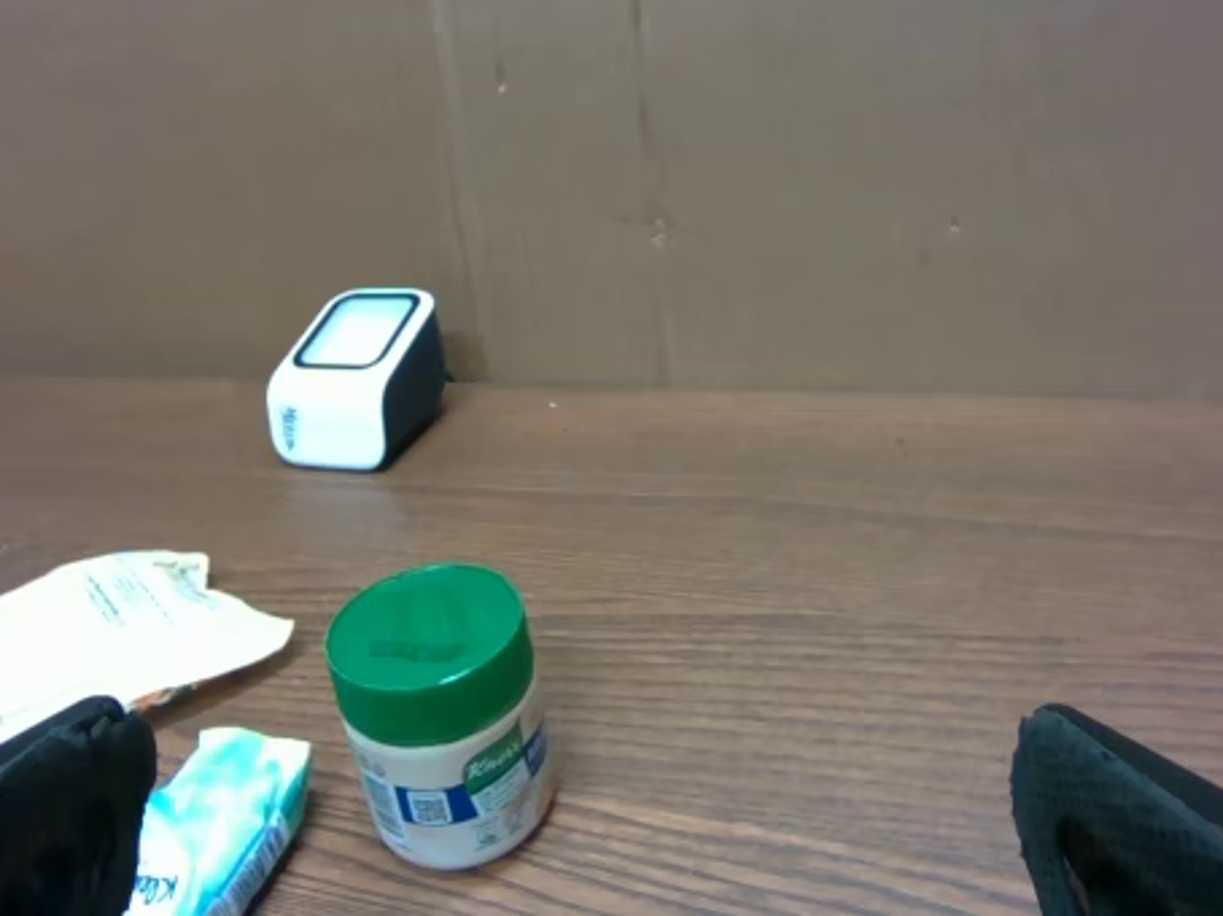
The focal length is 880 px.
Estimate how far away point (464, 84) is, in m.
0.610
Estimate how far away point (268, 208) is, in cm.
70.7
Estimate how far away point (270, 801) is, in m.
0.300
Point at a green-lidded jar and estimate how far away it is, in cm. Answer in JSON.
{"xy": [429, 645], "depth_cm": 28.0}
